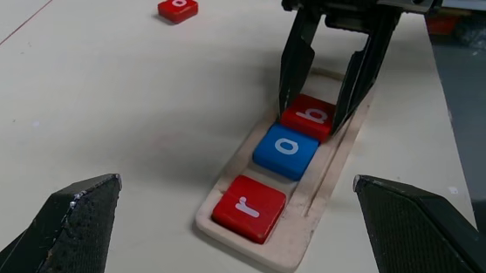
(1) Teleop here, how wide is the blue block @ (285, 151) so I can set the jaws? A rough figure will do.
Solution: Roughly 33 mm
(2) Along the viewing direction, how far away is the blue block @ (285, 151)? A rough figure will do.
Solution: Roughly 221 mm
